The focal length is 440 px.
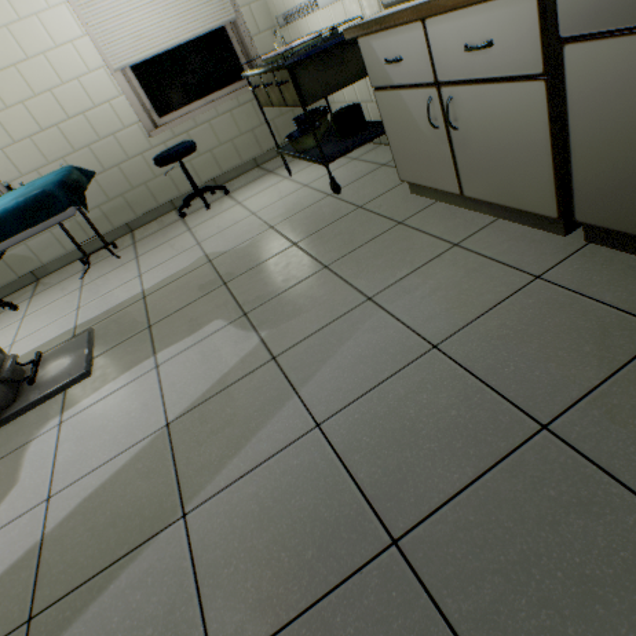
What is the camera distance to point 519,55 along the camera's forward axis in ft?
4.79

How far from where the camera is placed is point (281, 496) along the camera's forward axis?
133cm

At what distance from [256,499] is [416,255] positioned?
1332 mm

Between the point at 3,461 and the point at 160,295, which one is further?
the point at 160,295

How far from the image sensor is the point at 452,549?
3.27 feet

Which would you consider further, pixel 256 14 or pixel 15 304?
pixel 256 14

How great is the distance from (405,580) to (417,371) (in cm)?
68

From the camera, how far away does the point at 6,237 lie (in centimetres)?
202

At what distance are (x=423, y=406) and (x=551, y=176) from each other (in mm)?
1014

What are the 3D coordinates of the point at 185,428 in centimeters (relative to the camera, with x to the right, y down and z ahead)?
(-51, 44, 178)

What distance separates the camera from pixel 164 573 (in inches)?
50.6

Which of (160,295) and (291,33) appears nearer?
(160,295)

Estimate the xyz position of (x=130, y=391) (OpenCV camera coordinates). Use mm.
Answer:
(-884, 354, 2180)

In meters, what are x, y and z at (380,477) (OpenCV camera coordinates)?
(0.18, 0.45, 1.23)

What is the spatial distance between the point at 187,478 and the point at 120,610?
0.41 m

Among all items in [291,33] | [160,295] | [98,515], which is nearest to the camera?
[98,515]

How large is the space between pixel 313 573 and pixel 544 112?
1.63 metres

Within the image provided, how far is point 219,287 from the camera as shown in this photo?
2757 mm

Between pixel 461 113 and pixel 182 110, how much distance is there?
361 centimetres

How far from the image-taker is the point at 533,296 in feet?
5.11

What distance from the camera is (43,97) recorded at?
13.5 ft

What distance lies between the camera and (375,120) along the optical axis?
12.4ft

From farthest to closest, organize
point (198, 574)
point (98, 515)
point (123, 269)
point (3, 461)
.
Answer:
point (123, 269), point (3, 461), point (98, 515), point (198, 574)
